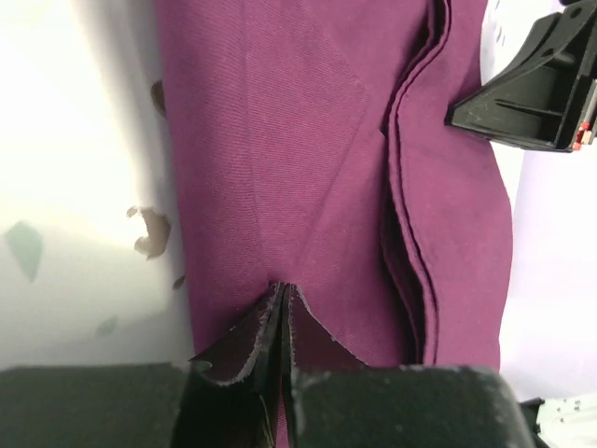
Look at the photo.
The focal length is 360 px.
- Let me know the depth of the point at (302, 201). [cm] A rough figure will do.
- In camera coordinates, the point at (302, 201) has a depth of 15 cm.
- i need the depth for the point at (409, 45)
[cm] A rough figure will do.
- From the look of it, the point at (409, 45) is 21 cm from the camera.
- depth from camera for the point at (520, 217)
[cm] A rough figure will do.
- Along the camera's viewing axis, the point at (520, 217) is 72 cm out.
